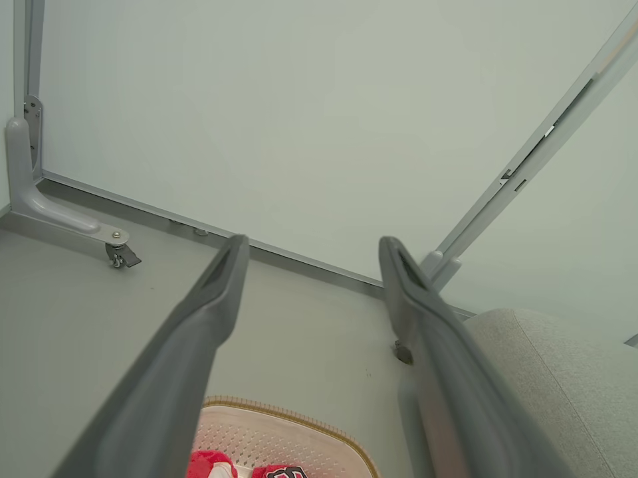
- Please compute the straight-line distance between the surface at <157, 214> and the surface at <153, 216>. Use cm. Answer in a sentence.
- It's about 9.0 cm.
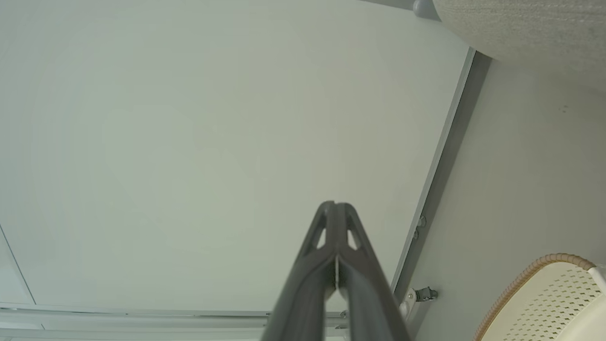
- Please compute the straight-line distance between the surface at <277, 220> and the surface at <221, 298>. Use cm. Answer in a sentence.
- It's about 36.4 cm.
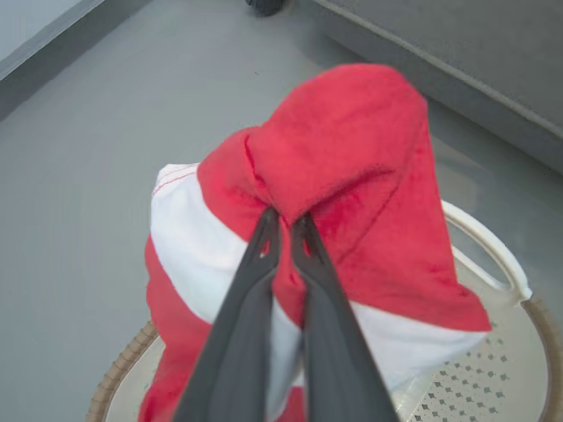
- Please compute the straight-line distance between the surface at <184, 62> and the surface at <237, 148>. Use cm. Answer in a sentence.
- It's about 45.8 cm.
